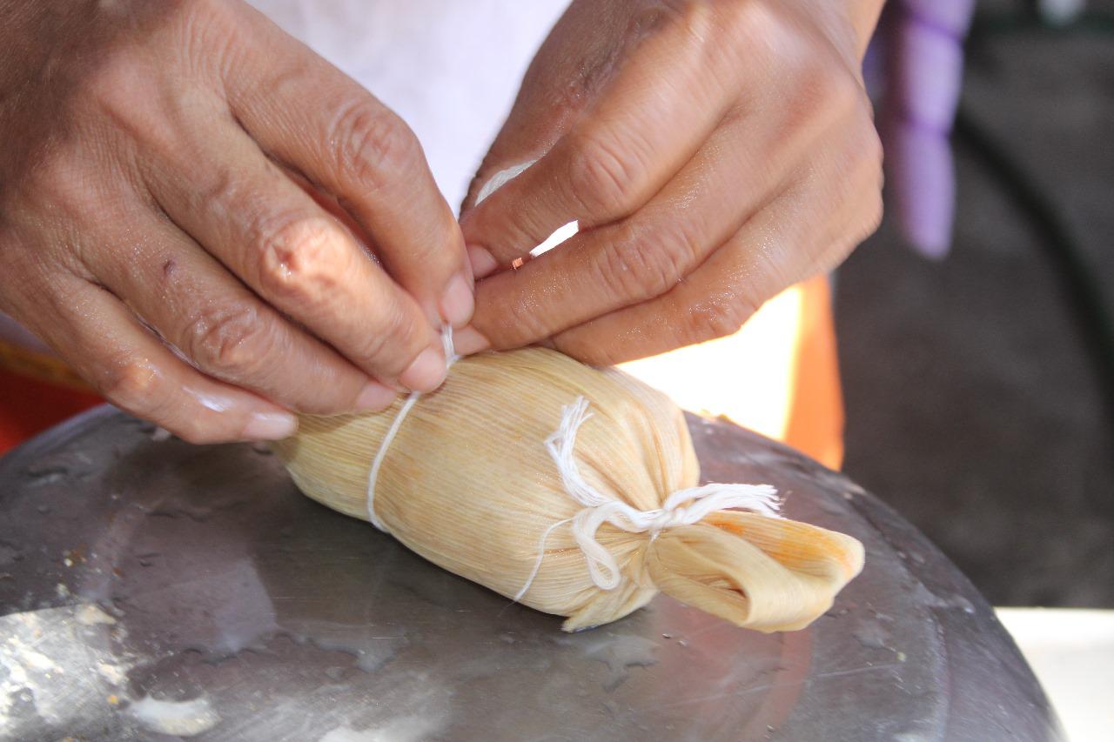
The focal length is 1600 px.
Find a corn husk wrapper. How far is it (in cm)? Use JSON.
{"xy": [520, 491], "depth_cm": 33.2}
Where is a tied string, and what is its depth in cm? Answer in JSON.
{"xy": [631, 515], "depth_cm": 32.3}
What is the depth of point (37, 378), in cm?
42.7
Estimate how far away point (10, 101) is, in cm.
31.2
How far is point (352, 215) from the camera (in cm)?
31.2
